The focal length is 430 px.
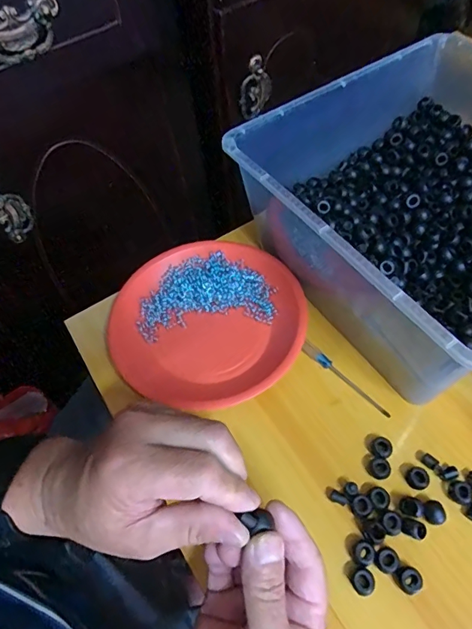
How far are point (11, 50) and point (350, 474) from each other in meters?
0.507

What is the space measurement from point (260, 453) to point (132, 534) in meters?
0.162

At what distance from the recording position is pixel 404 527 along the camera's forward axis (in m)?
0.329

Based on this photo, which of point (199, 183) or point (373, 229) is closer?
point (373, 229)

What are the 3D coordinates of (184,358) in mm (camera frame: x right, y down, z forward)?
(-53, 45, 440)

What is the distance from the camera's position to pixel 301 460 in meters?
0.373

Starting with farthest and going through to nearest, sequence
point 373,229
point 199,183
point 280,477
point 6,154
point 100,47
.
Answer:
1. point 199,183
2. point 6,154
3. point 100,47
4. point 373,229
5. point 280,477

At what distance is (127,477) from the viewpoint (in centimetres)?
21.9

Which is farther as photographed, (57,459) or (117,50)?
(117,50)

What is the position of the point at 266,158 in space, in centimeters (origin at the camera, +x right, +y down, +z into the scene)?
(3.1, -15.9, 43.9)

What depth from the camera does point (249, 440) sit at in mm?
380

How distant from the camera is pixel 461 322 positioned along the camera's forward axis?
15.55 inches

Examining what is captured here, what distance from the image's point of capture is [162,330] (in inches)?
17.95

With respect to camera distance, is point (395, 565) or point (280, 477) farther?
point (280, 477)

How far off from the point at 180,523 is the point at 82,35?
1.533 feet

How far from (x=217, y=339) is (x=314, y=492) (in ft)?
0.562

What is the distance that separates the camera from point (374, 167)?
0.493 metres

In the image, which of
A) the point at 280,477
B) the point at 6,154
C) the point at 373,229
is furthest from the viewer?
the point at 6,154

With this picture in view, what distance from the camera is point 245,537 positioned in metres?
0.235

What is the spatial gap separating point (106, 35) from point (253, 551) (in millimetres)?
508

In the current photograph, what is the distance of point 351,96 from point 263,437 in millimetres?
353

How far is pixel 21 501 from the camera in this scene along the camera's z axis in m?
0.262

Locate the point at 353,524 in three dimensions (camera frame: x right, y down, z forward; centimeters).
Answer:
(9.4, 16.8, 34.4)
